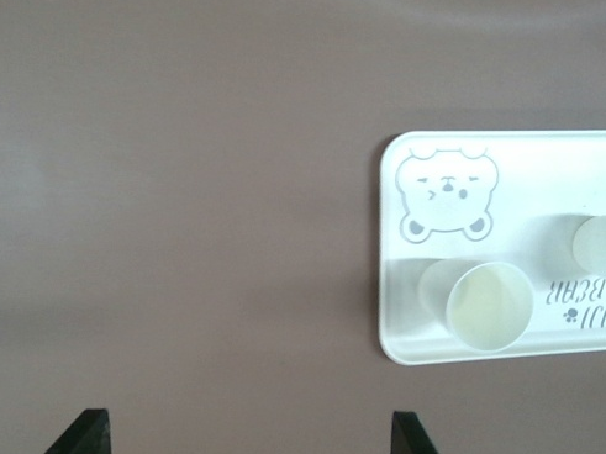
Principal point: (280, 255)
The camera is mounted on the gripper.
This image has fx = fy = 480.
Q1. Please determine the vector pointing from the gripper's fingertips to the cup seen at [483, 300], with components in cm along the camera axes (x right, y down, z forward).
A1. (19.3, -2.2, 26.5)

